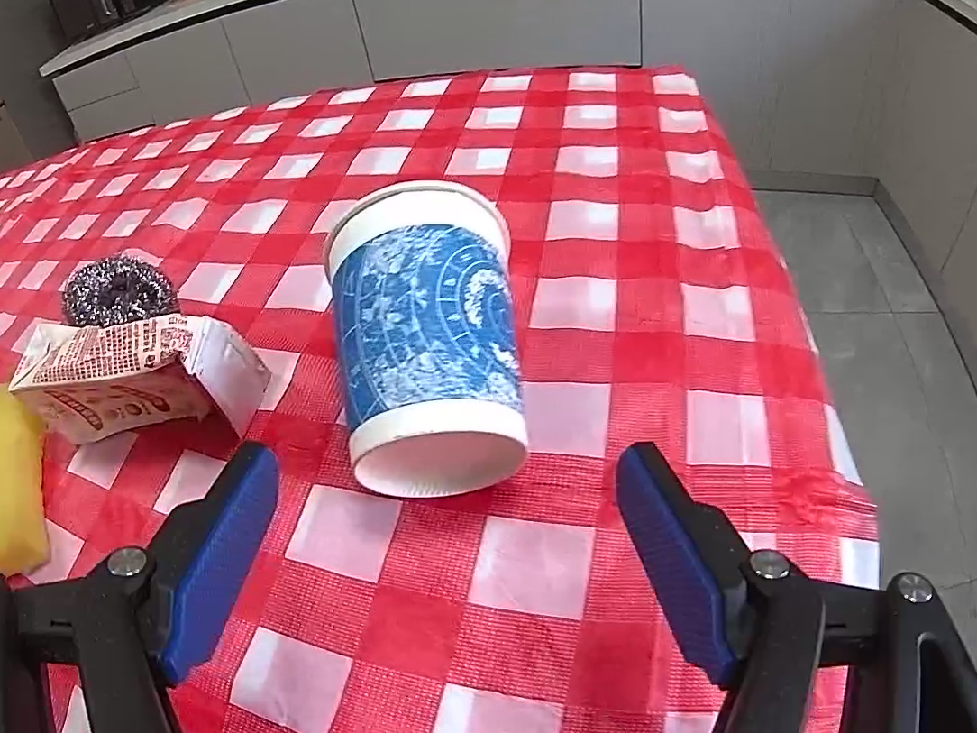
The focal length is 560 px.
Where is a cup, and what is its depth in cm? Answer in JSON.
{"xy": [428, 340], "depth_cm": 15.5}
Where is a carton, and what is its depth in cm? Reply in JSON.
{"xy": [134, 379], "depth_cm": 18.1}
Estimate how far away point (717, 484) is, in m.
0.162
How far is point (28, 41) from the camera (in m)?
1.614
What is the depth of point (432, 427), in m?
0.142
